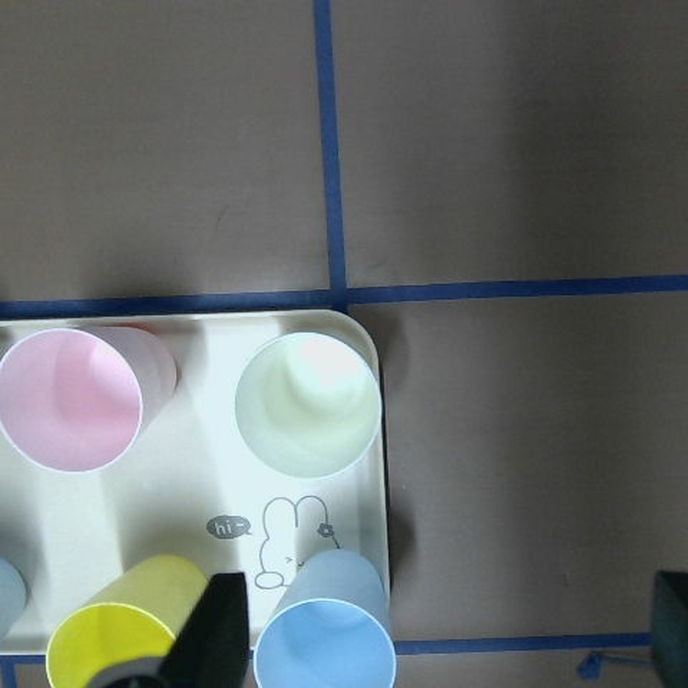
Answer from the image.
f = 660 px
1. Would a rightward swipe starting at the pale blue cup at (x=326, y=638), as seen by the camera, head toward the yellow cup at (x=83, y=637)?
a) no
b) yes
a
2. Suppose a detector swapped the horizontal pixel positions of the pale blue cup at (x=326, y=638) and the yellow cup at (x=83, y=637), with x growing rightward. Would the x-value it gives the yellow cup at (x=83, y=637) be too small or too large?
a) too large
b) too small
a
